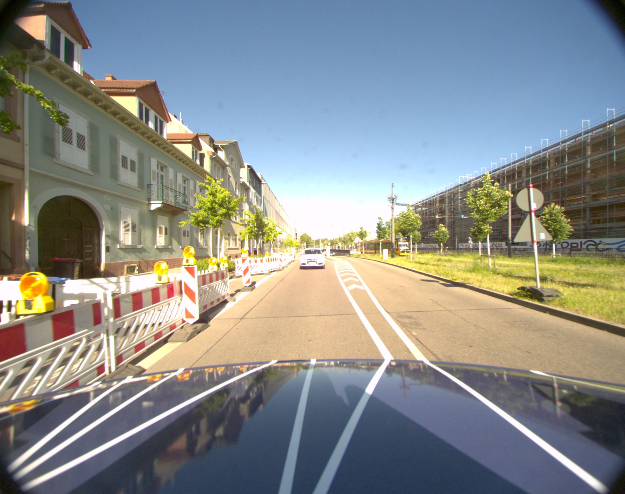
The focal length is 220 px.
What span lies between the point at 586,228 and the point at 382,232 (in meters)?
35.6

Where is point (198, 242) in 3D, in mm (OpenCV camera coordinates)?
(-10204, -631, 19383)

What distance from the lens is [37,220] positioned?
8.00m

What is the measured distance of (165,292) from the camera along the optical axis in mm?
3874

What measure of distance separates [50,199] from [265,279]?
29.7 feet

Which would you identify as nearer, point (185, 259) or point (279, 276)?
point (279, 276)

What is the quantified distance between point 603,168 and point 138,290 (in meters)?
67.2

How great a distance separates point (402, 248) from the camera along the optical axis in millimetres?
38941

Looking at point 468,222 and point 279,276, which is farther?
point 468,222

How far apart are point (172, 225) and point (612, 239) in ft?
165

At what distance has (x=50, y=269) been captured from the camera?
335 inches

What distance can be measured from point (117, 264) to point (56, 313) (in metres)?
9.11

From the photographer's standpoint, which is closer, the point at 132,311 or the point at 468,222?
the point at 132,311

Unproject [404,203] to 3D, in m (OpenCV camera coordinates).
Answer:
(11.56, -5.88, 28.02)

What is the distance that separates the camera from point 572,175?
143 ft

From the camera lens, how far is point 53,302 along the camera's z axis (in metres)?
3.91

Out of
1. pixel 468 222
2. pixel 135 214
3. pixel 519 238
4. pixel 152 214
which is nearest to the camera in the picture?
pixel 519 238

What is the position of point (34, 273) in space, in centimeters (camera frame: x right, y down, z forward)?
(-990, 86, 779)

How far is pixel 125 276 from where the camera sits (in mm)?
11561

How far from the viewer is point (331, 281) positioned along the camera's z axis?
35.8 ft

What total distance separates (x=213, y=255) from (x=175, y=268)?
650cm

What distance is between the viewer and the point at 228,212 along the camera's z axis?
1426cm

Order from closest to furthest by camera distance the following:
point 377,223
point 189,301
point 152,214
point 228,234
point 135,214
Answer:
point 189,301 → point 135,214 → point 152,214 → point 228,234 → point 377,223
